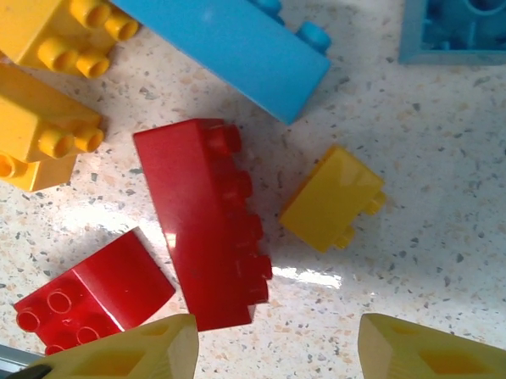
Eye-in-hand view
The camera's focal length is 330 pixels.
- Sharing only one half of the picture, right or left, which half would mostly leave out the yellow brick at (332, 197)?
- left
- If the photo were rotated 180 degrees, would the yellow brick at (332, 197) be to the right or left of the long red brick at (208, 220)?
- left
